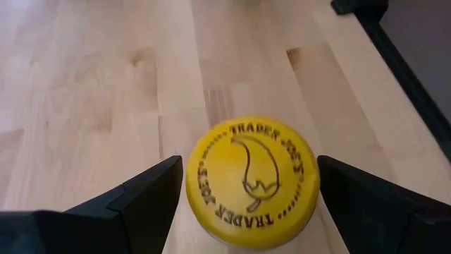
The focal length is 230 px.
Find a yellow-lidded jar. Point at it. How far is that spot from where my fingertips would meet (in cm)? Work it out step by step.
Where the fingertips would meet: at (248, 169), depth ~ 11.0 cm
Yellow-lidded jar: at (251, 181), depth ~ 7.7 cm
Ahead = object depth - fingertip depth = 7.7 - 11.0 = -3.3 cm
Right of the fingertips ~ -0.2 cm
Down from the fingertips ~ -0.1 cm
Total distance = sqrt(ahead**2 + right**2 + down**2) = sqrt((-3.3)**2 + (-0.2)**2 + (-0.1)**2) = 3.3 cm
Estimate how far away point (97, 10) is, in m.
0.308
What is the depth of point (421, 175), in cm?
17.7
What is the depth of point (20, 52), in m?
0.283
